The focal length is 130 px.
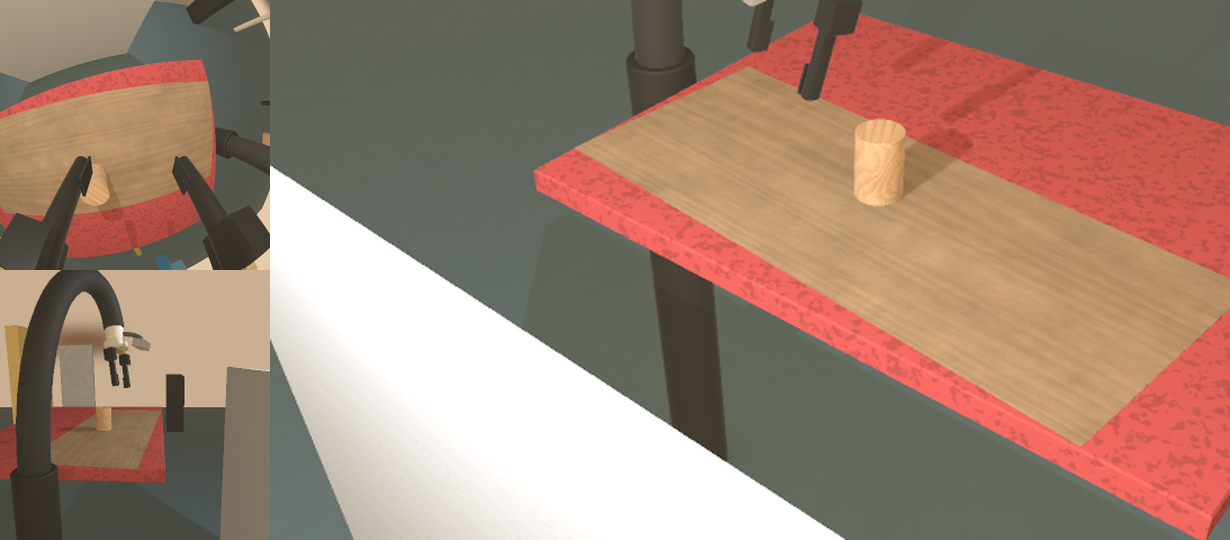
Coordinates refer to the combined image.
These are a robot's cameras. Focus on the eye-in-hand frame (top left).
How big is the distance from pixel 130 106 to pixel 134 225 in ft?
1.10

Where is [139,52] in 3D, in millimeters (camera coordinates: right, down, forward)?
(50, -659, 921)

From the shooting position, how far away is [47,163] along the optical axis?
24.2 cm

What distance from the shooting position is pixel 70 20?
0.33 meters

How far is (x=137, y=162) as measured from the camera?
291mm

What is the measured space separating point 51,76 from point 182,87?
3.130 ft

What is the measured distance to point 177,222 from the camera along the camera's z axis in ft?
1.24

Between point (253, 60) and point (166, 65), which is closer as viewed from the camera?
point (166, 65)

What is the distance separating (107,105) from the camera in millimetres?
251

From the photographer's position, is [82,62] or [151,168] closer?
[151,168]

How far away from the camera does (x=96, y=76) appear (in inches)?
9.23

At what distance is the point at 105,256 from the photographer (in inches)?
51.51

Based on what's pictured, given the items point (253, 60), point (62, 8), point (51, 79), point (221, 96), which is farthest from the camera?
point (253, 60)

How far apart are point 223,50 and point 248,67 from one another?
0.63 meters

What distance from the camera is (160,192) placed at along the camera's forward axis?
0.33 metres

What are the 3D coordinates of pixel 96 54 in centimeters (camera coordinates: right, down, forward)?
(-25.8, -54.5, 76.2)

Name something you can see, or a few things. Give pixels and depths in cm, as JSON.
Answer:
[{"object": "cylinder", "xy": [97, 187], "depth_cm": 20.0}]

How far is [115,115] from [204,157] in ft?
0.89
